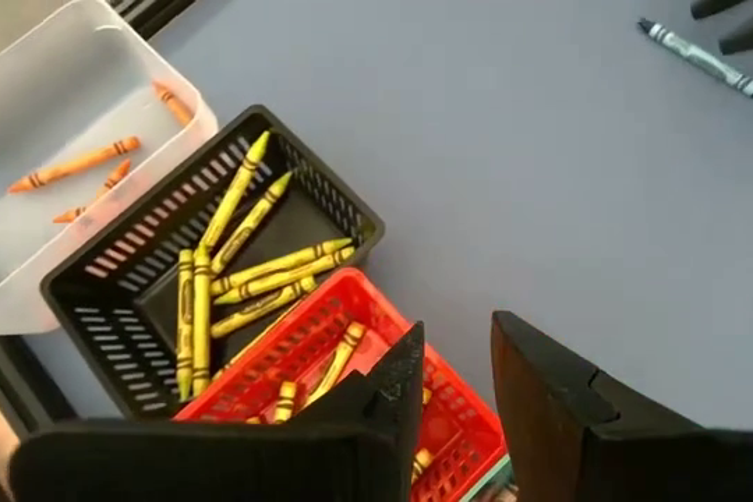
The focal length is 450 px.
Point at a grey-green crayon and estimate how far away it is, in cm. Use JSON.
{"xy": [658, 34], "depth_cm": 30.5}
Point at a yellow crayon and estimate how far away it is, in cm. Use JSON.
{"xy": [275, 193], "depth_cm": 28.5}
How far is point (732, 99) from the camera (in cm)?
29.1
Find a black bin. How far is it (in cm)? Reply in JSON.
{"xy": [110, 287], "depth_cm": 26.3}
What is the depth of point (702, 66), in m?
0.296
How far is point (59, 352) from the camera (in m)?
0.280
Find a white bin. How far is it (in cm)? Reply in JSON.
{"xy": [57, 98], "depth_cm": 30.2}
